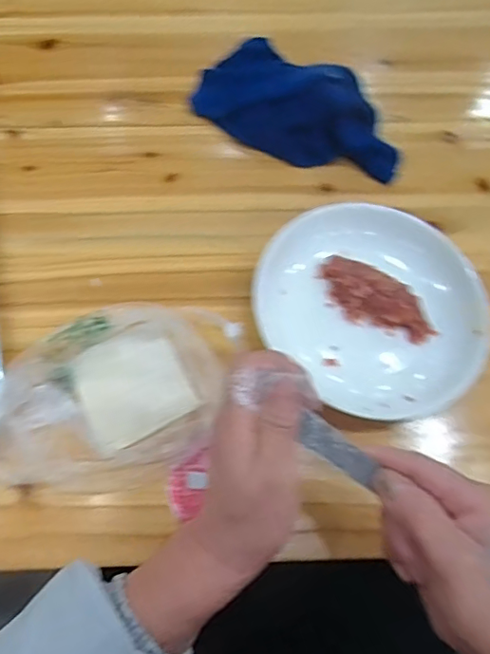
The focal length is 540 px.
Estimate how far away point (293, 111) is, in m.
0.495
